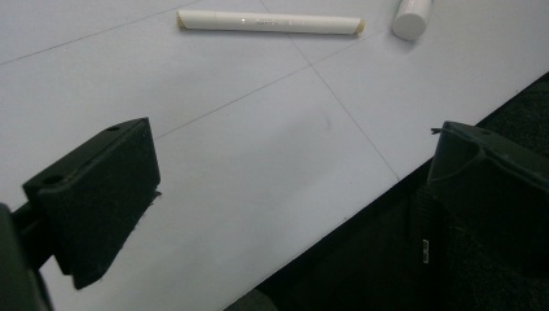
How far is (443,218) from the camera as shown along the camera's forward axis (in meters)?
0.240

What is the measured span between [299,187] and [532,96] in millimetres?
223

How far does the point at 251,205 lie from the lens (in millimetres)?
170

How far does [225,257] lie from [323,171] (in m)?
0.080

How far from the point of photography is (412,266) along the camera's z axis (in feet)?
0.769

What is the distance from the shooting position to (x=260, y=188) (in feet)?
0.575

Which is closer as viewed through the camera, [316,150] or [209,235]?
[209,235]

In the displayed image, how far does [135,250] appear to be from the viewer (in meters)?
0.151

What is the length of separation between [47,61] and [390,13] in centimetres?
27.1

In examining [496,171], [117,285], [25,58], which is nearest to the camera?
[496,171]

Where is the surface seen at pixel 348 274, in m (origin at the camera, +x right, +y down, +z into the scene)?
(0.061, 0.098, 0.231)

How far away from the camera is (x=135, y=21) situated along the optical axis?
205mm

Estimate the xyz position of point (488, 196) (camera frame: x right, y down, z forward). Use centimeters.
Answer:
(5.0, 0.9, 6.5)

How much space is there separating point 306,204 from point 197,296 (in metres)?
0.080

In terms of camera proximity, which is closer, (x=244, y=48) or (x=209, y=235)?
(x=209, y=235)

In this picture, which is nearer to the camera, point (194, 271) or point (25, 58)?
point (194, 271)

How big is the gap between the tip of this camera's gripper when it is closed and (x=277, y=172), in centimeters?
7.5

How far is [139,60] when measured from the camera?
0.637ft

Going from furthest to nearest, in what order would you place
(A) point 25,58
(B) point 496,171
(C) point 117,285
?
(A) point 25,58 > (C) point 117,285 > (B) point 496,171

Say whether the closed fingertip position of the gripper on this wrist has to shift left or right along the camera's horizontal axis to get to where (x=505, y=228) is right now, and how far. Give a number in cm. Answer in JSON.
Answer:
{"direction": "right", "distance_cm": 4.6}

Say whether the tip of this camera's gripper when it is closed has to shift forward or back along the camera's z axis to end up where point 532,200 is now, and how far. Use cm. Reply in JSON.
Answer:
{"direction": "back", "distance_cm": 5.3}

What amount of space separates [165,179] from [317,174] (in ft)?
0.313

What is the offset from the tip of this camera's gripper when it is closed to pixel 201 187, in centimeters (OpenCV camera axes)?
(-4.9, 2.4, 6.2)

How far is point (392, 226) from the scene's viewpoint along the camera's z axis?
0.246 metres

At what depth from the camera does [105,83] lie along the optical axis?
18.4cm

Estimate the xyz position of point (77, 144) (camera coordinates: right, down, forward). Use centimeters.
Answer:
(-11.8, -0.7, 16.6)
